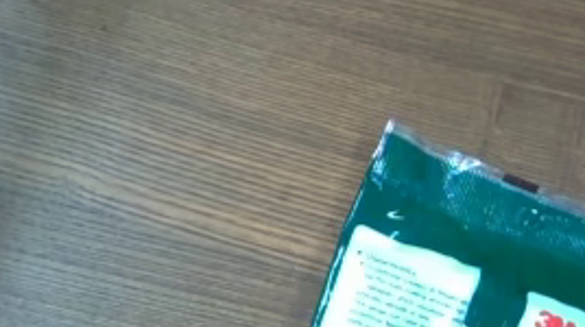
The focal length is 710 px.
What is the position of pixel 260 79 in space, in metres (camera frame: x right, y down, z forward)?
(-0.014, -0.036, 0.302)

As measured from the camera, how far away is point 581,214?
0.30 m

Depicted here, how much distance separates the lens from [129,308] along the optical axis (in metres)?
0.28

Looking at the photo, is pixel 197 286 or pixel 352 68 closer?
pixel 197 286

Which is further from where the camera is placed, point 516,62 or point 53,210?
point 516,62

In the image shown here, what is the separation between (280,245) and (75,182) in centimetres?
8.8

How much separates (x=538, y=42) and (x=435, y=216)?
0.10 metres

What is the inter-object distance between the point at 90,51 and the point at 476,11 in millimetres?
170

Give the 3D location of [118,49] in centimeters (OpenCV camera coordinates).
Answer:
(-7.5, -4.9, 30.0)

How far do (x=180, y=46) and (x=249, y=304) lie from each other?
0.11 m

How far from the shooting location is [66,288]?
28.0cm

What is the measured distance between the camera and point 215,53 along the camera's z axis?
0.992 ft

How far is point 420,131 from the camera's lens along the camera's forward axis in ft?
0.99

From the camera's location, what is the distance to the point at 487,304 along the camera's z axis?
279 mm

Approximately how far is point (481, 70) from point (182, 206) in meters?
0.14

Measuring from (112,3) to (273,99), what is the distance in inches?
3.25

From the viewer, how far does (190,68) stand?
0.30 meters

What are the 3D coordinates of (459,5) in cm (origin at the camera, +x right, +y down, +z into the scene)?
(7.4, -7.1, 31.5)

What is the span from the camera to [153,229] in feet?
0.94

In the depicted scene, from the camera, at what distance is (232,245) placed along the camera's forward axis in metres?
0.29
